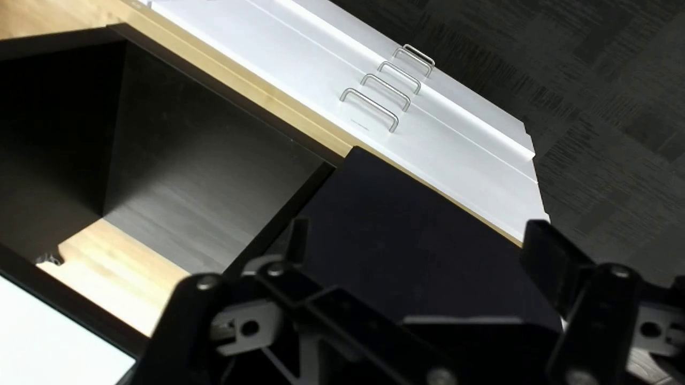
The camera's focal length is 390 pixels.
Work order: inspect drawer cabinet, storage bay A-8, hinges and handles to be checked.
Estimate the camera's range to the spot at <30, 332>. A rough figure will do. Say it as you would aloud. twenty-six centimetres
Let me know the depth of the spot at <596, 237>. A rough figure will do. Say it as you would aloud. one hundred forty-four centimetres
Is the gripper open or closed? The gripper is open.
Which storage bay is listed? The storage bay listed is A-8.
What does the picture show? A robot gripper's view of a black open compartment and a dark flat panel on a wooden surface, beside white drawers with metal handles above a dark patterned floor.
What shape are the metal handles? U-shaped bars
